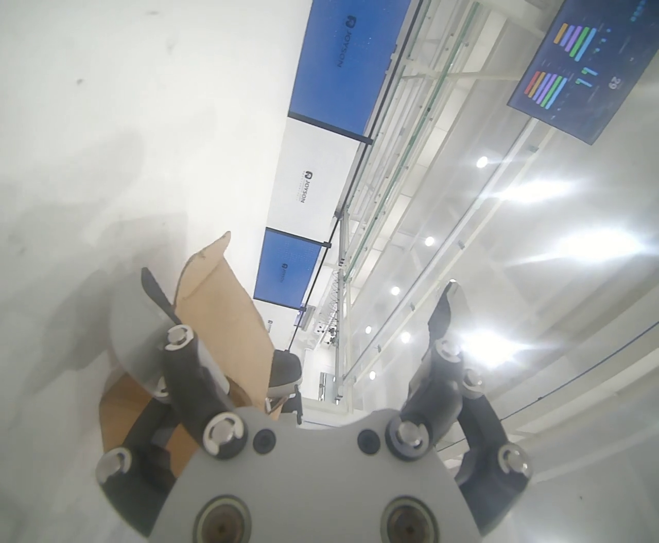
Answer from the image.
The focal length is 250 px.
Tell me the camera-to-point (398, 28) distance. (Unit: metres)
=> 2.07 m
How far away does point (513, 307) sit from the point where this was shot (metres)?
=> 4.21 m
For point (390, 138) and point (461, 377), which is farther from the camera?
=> Point (390, 138)
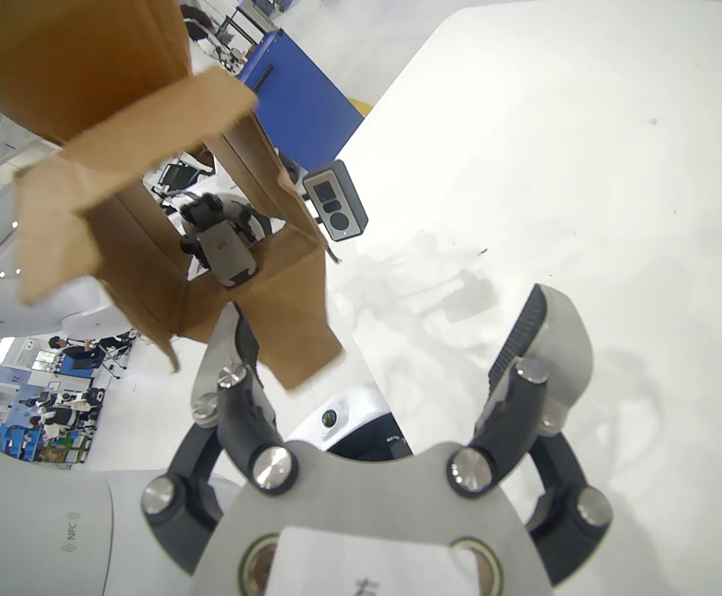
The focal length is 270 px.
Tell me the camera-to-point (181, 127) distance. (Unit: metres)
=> 0.08 m
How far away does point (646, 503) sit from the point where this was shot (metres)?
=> 0.17 m
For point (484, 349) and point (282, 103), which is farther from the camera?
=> Point (282, 103)
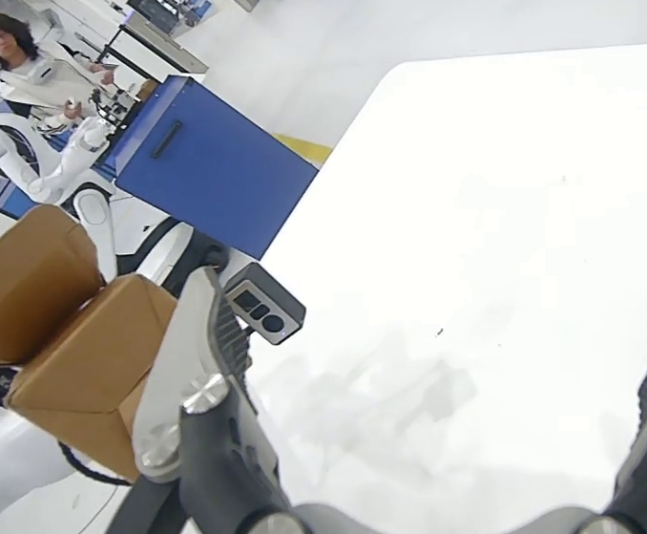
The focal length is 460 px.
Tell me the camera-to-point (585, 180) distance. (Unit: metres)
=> 0.41 m
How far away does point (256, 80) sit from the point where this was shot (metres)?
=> 4.79 m
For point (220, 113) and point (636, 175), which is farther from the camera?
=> Point (220, 113)
